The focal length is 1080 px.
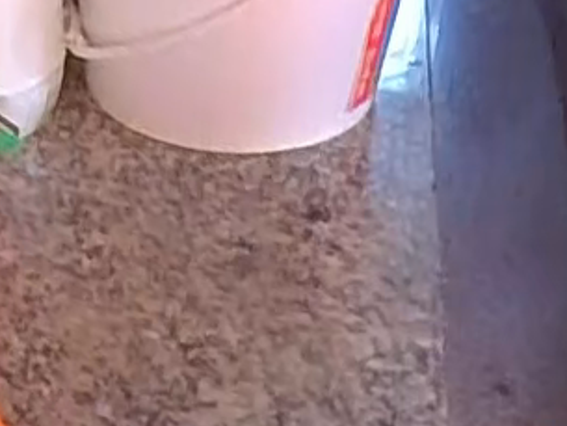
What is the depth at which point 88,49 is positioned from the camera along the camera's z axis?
72.1 centimetres

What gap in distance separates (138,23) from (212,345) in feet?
0.78

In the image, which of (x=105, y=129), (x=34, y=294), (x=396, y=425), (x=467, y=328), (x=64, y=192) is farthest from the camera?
(x=467, y=328)

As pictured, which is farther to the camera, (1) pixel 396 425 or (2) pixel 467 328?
(2) pixel 467 328

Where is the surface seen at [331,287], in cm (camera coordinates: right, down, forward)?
(2.7, 4.2, 61.1)

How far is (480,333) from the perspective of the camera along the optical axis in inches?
66.18

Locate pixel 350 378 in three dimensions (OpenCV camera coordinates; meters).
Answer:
(0.033, 0.083, 0.547)

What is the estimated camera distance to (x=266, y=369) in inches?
21.65

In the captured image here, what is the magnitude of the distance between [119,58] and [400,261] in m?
0.24

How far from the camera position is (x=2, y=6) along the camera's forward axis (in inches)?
24.16

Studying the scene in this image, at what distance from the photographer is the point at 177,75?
0.74 metres

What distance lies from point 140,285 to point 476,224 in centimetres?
102.2

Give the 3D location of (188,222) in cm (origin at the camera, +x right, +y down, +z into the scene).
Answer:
(-5.7, 0.6, 65.1)

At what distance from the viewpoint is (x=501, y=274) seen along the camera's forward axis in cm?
162.6

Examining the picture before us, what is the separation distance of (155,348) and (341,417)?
0.10m

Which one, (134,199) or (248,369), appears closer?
(248,369)

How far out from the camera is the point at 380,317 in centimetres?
59.1

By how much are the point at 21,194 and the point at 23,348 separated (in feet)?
0.46

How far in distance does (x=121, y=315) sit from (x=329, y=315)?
11.2cm

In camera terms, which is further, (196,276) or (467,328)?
(467,328)

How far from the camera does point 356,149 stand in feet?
2.42

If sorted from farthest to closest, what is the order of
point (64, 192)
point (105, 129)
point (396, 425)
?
point (105, 129)
point (64, 192)
point (396, 425)

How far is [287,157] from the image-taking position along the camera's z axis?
0.72 meters
